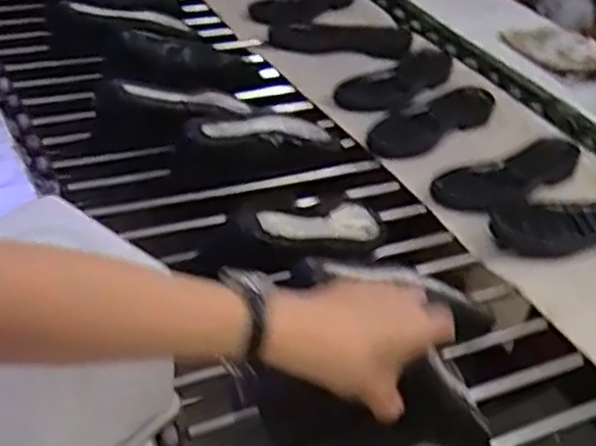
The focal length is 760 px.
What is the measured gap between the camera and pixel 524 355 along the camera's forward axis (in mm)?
820

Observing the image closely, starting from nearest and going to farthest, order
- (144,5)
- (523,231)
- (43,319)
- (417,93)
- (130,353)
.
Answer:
(43,319) → (130,353) → (523,231) → (417,93) → (144,5)

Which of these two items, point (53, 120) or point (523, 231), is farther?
point (53, 120)

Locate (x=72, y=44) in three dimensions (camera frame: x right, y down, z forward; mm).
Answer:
(-364, -289, 1211)

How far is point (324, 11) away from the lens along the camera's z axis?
1.545m

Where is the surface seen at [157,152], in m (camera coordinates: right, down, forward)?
(-0.190, -0.096, 1.019)

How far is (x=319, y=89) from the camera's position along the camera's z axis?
4.155ft

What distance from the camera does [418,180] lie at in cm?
106.0

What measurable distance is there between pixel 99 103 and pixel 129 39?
0.492ft

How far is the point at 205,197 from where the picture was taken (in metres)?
0.990

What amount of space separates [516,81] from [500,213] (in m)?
0.427

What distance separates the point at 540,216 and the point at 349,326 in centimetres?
61.0

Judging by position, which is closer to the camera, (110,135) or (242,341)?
(242,341)

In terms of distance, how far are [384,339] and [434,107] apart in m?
0.786

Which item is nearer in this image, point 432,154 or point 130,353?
point 130,353

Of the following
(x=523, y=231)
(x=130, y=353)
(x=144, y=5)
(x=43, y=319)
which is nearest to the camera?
(x=43, y=319)

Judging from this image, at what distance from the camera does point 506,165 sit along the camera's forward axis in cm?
108.7

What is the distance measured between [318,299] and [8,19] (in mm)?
1065

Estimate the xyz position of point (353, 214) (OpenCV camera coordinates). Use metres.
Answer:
(0.064, -0.010, 0.889)

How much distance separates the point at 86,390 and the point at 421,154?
0.723 metres

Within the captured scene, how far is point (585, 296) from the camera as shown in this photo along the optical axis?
0.891 metres

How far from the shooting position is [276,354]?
434 mm

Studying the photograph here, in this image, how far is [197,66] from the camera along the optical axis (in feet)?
3.914
